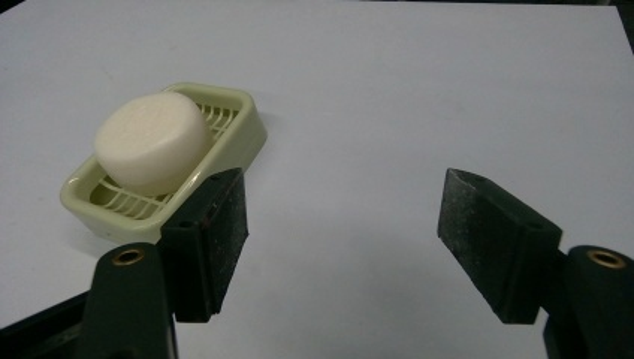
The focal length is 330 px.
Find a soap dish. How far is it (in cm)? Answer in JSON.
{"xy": [106, 217], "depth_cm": 17.6}
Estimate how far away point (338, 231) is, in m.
0.190
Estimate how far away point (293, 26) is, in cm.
34.9
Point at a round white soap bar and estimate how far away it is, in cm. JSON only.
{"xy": [153, 141], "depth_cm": 18.3}
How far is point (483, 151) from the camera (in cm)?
21.2
